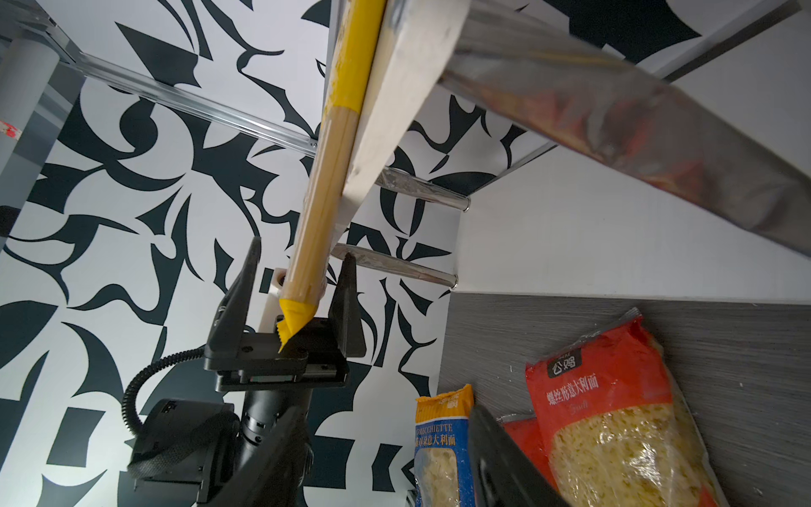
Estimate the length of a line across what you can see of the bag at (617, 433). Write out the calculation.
True span ≈ 15.4 cm
Endpoints: (549, 462), (686, 405)
Span in pixels = sqrt((686 - 549)^2 + (462 - 405)^2) = 148 px
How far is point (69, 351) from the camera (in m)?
0.557
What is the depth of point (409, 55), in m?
0.079
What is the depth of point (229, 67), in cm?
55.9
